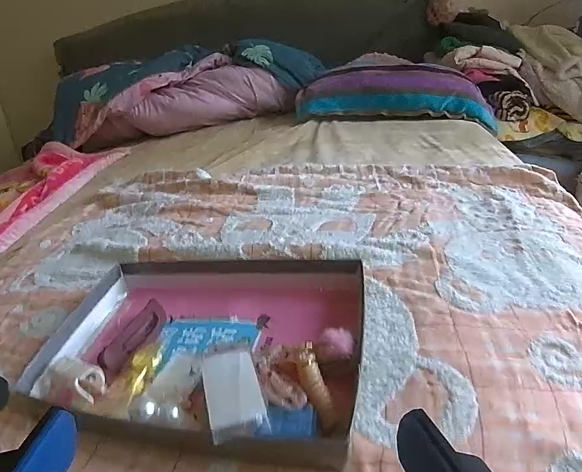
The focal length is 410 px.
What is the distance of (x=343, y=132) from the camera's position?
1.093m

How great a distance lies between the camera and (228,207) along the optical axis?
673 millimetres

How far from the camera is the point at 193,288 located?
0.466m

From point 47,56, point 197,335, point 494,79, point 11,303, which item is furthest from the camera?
point 47,56

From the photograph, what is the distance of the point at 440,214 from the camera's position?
0.592 metres

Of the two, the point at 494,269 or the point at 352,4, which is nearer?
the point at 494,269

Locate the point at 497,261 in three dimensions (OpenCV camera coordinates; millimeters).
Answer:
(262, 22, 465)

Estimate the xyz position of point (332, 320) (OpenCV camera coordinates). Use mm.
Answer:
(42, 82, 391)

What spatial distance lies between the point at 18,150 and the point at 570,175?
3.361 metres

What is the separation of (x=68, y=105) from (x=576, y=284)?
156.3cm

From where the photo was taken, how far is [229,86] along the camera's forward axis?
4.360 feet

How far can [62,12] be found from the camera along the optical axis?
2.010 metres

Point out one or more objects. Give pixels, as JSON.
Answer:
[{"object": "clear plastic packet", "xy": [232, 396]}]

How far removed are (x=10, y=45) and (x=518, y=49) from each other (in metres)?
2.997

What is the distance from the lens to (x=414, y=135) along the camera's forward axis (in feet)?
3.331

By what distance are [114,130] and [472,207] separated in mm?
1225

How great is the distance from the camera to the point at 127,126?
4.419 feet

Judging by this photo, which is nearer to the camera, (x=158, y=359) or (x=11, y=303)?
(x=158, y=359)
